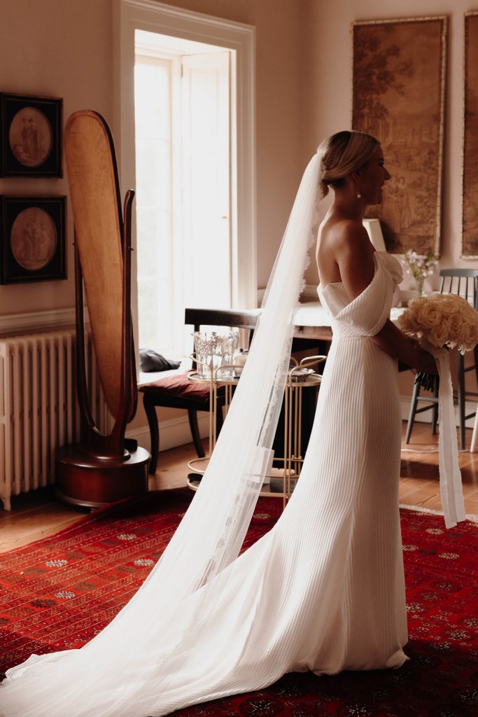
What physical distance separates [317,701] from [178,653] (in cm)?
44

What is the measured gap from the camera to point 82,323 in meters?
4.63

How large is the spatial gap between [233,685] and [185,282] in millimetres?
4019

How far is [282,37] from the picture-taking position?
651cm

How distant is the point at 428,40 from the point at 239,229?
189 cm

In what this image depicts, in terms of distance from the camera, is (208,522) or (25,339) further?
(25,339)

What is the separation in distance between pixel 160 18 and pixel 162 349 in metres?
2.21

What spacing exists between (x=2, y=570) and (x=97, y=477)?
90 cm

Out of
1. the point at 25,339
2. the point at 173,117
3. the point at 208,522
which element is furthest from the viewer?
the point at 173,117

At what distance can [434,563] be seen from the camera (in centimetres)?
384

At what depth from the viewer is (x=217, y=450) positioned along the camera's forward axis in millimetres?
2719

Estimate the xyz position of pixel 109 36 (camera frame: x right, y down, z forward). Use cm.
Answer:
(-74, -184, 503)

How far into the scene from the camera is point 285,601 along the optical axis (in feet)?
9.02

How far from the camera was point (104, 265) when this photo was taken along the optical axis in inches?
176

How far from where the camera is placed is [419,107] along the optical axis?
6309 mm

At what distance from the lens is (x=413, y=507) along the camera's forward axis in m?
4.62

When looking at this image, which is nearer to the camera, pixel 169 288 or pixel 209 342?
pixel 209 342

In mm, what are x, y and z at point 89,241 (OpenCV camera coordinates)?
(-769, -598, 4512)

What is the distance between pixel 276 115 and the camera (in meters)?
6.53

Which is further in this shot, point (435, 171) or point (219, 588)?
point (435, 171)

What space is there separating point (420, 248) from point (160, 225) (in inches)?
74.3

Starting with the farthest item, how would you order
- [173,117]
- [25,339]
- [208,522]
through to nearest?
[173,117] > [25,339] > [208,522]

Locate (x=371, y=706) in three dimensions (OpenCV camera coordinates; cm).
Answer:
(39, 103, 261)
